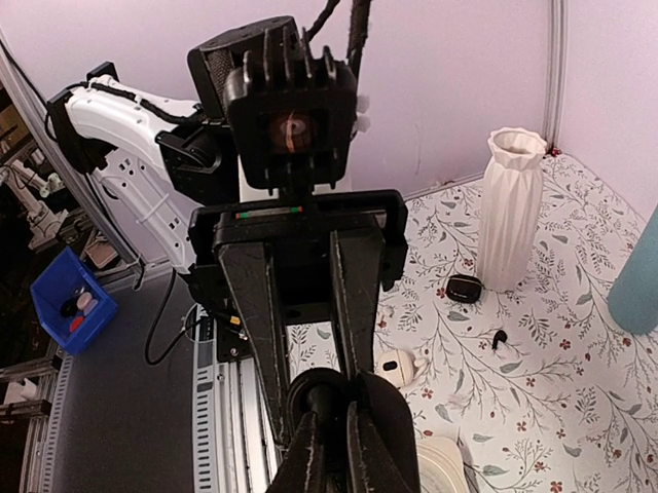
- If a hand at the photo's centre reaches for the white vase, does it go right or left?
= right
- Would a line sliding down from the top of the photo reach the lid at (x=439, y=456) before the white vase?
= no
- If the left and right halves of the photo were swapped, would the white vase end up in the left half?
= yes
